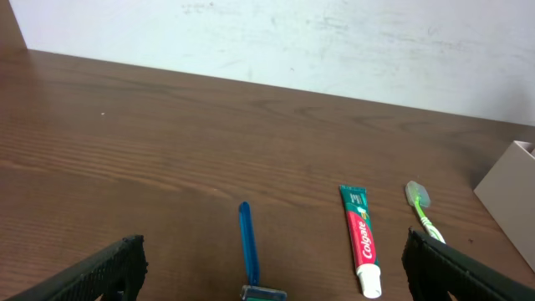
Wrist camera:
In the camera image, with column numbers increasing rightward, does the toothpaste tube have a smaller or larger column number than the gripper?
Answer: Larger
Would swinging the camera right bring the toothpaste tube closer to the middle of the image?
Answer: Yes
